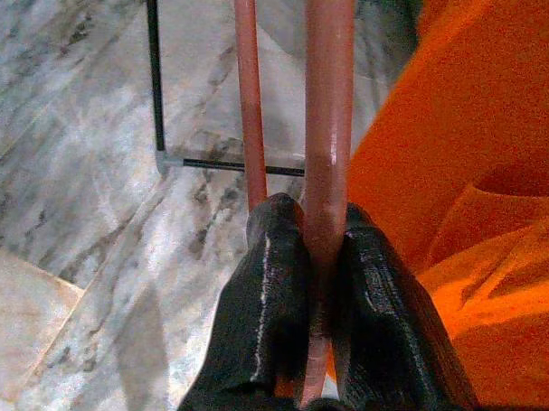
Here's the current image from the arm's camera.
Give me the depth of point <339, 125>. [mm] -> Roughly 65 mm.
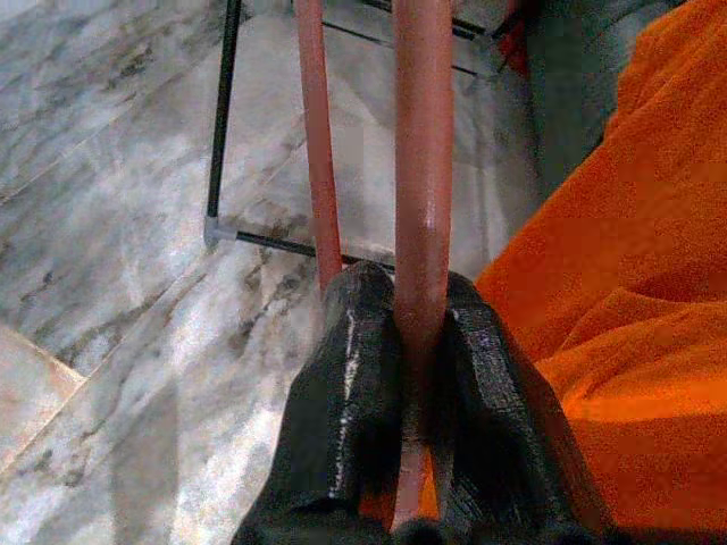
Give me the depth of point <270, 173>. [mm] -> Roughly 893 mm.
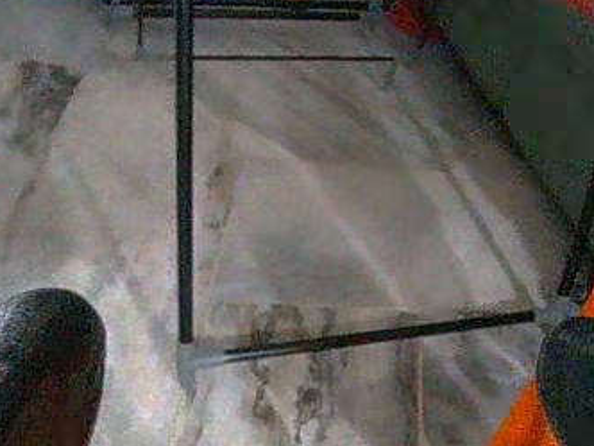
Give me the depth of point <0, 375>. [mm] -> Roughly 71 mm.
